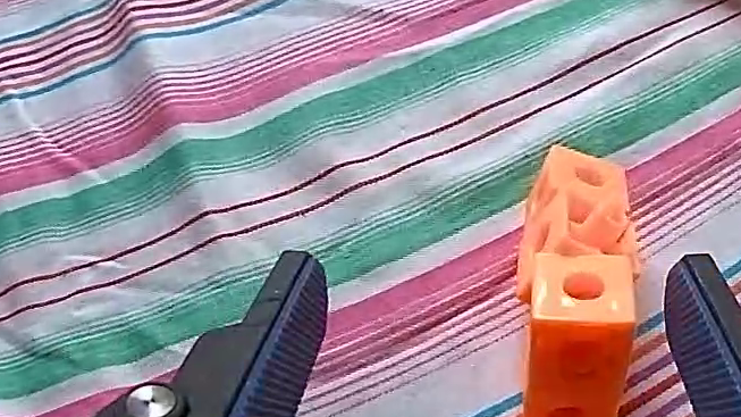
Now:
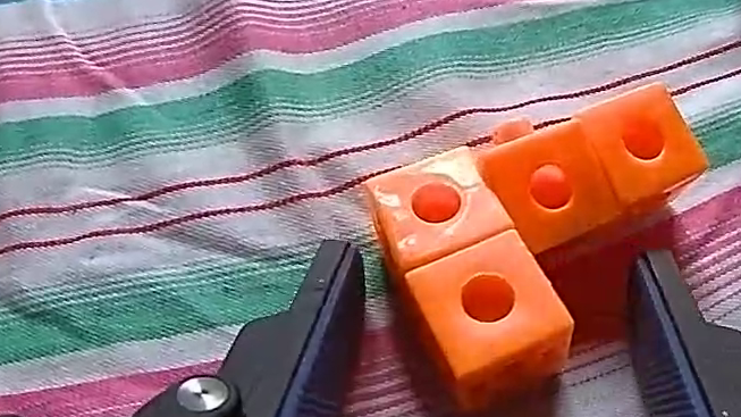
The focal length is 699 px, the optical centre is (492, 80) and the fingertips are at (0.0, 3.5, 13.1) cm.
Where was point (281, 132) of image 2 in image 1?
[201, 190]
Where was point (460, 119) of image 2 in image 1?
[336, 171]
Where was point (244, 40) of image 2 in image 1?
[169, 116]
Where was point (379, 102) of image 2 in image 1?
[274, 161]
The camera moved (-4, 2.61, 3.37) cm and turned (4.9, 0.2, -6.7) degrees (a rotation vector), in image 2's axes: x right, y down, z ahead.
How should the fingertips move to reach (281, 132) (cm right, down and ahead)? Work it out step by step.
In image 1: (201, 190)
Lens distortion: too large to triangulate
Depth by eye ≈ 14.2 cm
Right of the camera = (x − centre x) × depth ÷ focal length = (281 − 492) × 14.2 ÷ 699 = -4.3 cm
Down from the camera = (y − centre y) × depth ÷ focal length = (132 − 80) × 14.2 ÷ 699 = 1.1 cm
Offset = (right, down, depth) − fingertips = (-4.3, 1.1, 14.2) − (0.0, 3.5, 13.1) = (-4.3, -2.4, 1.1) cm
Is that point where the fingertips would close? no
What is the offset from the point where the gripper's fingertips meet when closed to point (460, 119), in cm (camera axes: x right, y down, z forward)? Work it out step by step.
In image 1: (336, 171)
Lens distortion: small
Corrected for the turn = (336, 171) rotated by (-4.9, -0.2, 6.7) degrees = (318, 213)
Disparity in x = 318 − 460 = -142 px
Pixels from centre = 318 − 492 = -174 px
Depth = (focal length × move right − pixels from centre × move ahead) ÷ disparity = (699 × (-4) − (-174) × 3.37) ÷ (-142) = (-2796 − (-586.38)) ÷ (-142) = -2209.62 ÷ (-142) = 15.6 cm
Right of the camera = (x − centre x) × depth ÷ focal length = (460 − 492) × 15.6 ÷ 699 = -0.7 cm
Down from the camera = (y − centre y) × depth ÷ focal length = (119 − 80) × 15.6 ÷ 699 = 0.9 cm
Offset = (right, down, depth) − fingertips = (-0.7, 0.9, 15.6) − (0.0, 3.5, 13.1) = (-0.7, -2.6, 2.5) cm
Is that point where the fingertips would close? no
